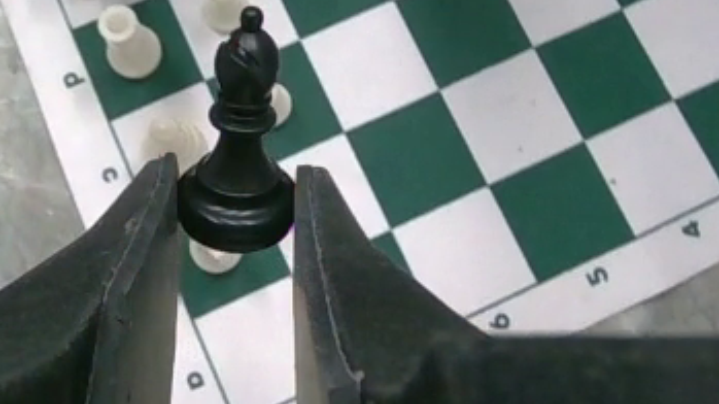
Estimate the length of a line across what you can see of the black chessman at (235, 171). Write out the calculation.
Actual span: about 3.4 cm
Opposite edges: (235, 29), (235, 252)
Apparent span = 252 - 29 = 223 px
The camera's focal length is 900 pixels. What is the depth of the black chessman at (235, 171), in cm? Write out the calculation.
Distance = focal length * actual span / apparent span = 900 * 3.4 / 223 = 13.7 cm
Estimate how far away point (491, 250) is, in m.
0.30
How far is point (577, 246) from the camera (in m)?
0.30
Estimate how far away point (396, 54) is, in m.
0.32
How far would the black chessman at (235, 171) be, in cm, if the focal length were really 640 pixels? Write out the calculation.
Distance = focal length * actual span / apparent span = 640 * 3.4 / 223 = 9.8 cm
